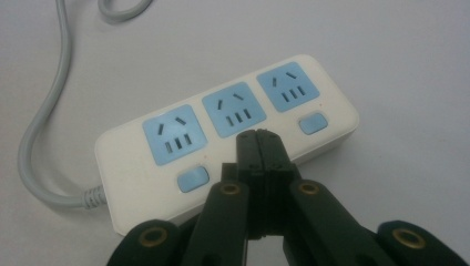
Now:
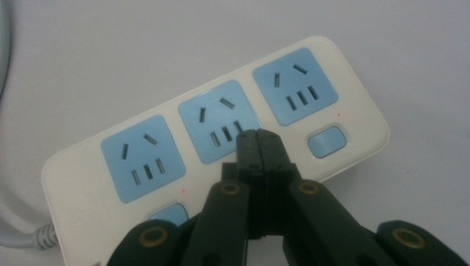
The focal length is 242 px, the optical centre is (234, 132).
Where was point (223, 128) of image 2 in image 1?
[235, 113]
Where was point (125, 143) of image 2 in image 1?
[161, 123]
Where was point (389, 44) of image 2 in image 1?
[358, 66]
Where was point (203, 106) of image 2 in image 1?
[220, 99]
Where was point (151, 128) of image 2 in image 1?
[181, 113]
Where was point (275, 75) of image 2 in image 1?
[273, 79]
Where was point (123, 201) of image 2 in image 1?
[158, 164]
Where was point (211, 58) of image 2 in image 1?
[223, 74]
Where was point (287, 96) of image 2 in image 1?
[282, 93]
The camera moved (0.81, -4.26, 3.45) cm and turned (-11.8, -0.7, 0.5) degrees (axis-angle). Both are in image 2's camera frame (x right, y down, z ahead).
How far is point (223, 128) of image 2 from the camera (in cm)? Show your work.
In image 1: (235, 113)
Lens distortion: small
Without the rotation = (235, 113) rotated by (11.8, 0.7, -0.5) degrees = (238, 61)
Parallax in y = 61 - 128 = -67 px
Pixels from centre = 61 - 132 = -71 px
Depth = (focal length * move down - pixels from centre * move ahead) / parallax = (242 * (-4.26) - (-71) * 3.45) / (-67) = (-1030.92 - (-244.95)) / (-67) = -785.97 / (-67) = 11.7 cm
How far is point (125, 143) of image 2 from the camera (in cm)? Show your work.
In image 1: (161, 123)
Lens distortion: small
Without the rotation = (161, 123) rotated by (11.8, 0.7, -0.5) degrees = (162, 73)
Parallax in y = 73 - 143 = -70 px
Pixels from centre = 73 - 132 = -59 px
Depth = (focal length * move down - pixels from centre * move ahead) / parallax = (242 * (-4.26) - (-59) * 3.45) / (-70) = (-1030.92 - (-203.55)) / (-70) = -827.37 / (-70) = 11.8 cm
